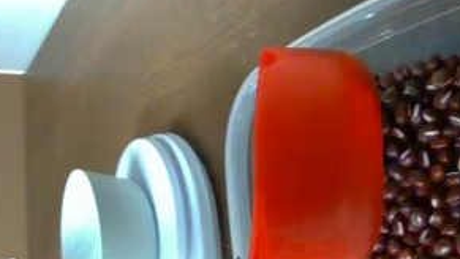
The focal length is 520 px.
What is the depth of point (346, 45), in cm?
18.0
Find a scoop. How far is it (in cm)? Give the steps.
Position in the image: (318, 123)
Edges: (254, 163), (383, 166)
Span in pixels = sqrt((383 - 254)^2 + (166 - 163)^2) = 129 px
Real span ≈ 2.8 cm
Distance = focal length * real span / span in pixels = 520 * 2.8 / 129 = 11.3 cm
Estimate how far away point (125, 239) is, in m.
0.362
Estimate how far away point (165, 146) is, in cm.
40.2
